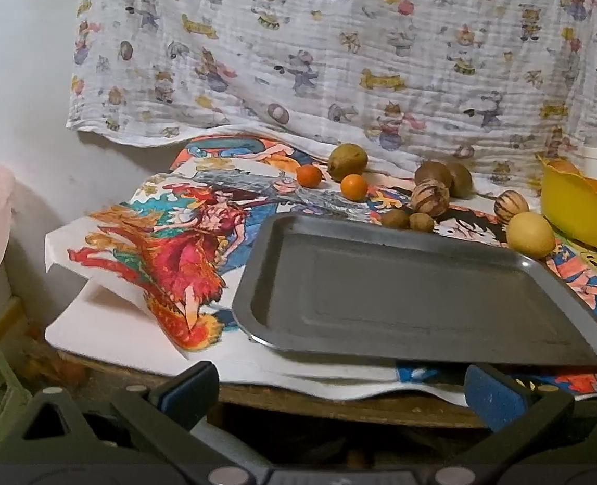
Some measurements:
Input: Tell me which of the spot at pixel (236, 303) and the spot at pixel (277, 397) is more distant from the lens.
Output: The spot at pixel (236, 303) sits farther back.
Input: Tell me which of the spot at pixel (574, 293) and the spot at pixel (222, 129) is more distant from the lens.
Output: The spot at pixel (222, 129) sits farther back.
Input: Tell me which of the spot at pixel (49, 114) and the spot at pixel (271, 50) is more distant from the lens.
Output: The spot at pixel (49, 114) sits farther back.
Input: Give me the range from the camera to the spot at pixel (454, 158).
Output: The depth is 60.3 cm.
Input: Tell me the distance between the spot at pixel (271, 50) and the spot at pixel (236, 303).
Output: Around 47.3 cm, point to point.
